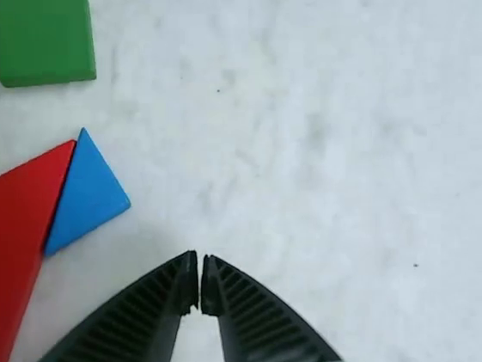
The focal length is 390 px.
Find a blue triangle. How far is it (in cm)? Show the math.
Location: (88, 193)
Edges: (63, 191), (124, 210)
Size in the image = √((124 - 63)² + (210 - 191)²) = 64 px
Actual size ≈ 3.0 cm
Depth = focal length × actual size / size in the image = 390 × 3.0 / 64 = 18.3 cm
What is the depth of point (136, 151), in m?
0.210
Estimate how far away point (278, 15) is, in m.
0.238
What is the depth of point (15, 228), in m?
0.179
